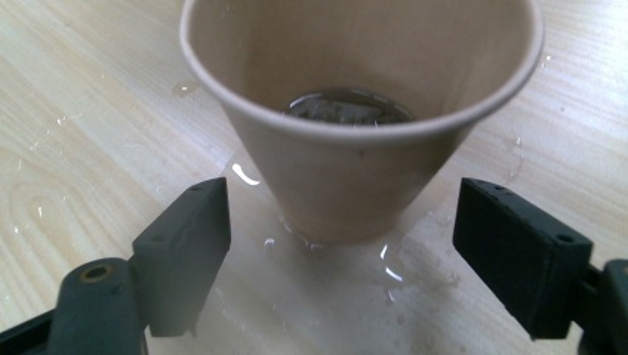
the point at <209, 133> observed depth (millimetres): 157
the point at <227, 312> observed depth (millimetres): 114
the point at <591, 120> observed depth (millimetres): 151
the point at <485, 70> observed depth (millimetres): 81
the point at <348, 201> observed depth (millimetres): 76
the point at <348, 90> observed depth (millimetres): 127
